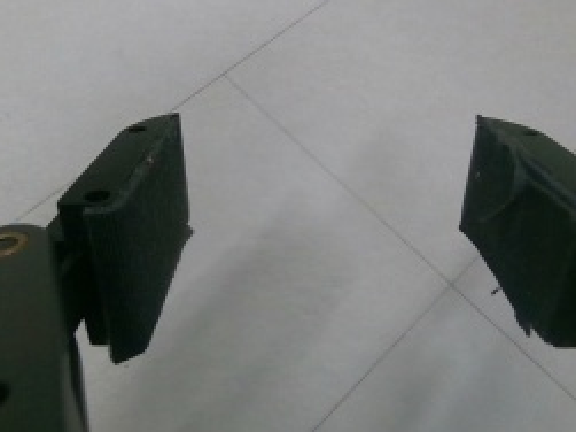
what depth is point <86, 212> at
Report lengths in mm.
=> Approx. 73 millimetres.
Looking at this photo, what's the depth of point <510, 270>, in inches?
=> Approx. 3.7 inches.
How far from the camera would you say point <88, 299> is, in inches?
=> Approx. 3.1 inches.
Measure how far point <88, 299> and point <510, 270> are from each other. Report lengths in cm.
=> Approx. 7.6 centimetres.
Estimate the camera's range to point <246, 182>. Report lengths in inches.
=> Approx. 5.6 inches.
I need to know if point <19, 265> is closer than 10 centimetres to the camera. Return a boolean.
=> True
